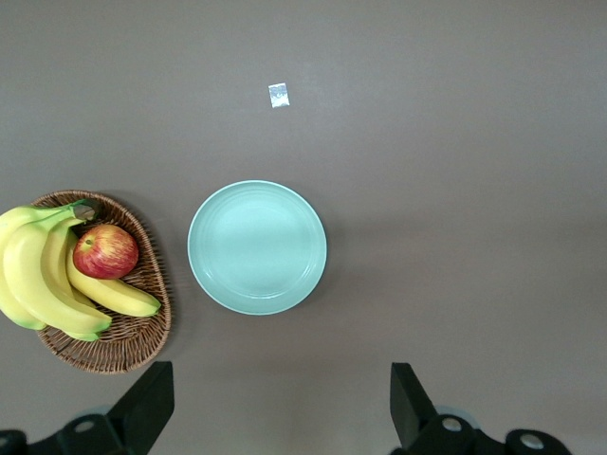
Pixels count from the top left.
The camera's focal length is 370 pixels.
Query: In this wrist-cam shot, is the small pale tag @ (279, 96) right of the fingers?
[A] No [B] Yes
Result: A
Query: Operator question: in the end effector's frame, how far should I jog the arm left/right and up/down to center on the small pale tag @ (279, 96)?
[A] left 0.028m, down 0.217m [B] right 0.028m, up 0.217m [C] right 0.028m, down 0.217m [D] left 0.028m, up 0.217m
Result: D
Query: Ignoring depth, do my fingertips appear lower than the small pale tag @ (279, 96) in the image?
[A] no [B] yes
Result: B
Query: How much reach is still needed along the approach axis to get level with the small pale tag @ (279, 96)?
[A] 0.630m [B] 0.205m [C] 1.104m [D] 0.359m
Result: D
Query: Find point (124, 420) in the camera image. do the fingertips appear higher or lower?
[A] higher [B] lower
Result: A
